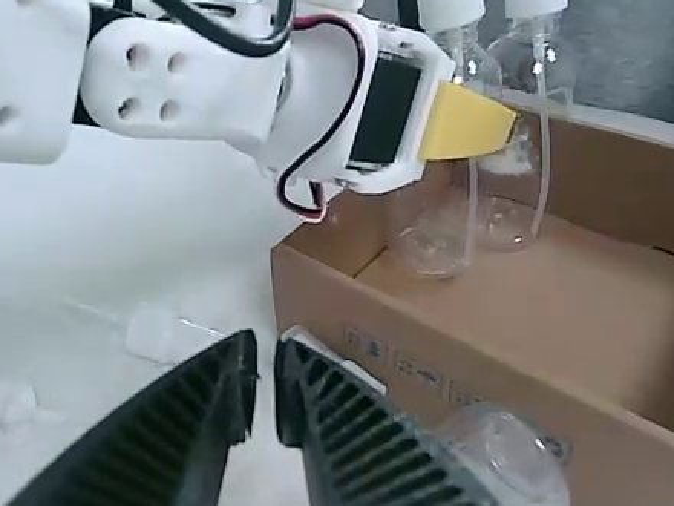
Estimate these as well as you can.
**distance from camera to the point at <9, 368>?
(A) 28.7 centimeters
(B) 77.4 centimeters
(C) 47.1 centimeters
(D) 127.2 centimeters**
A

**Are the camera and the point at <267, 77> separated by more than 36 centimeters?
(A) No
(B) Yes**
A

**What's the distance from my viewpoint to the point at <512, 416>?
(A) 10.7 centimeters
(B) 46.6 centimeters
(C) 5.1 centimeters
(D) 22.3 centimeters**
D

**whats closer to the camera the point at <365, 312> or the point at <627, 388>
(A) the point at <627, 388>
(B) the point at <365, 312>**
B

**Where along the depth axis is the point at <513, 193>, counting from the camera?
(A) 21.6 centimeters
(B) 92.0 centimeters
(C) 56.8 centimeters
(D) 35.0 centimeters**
D

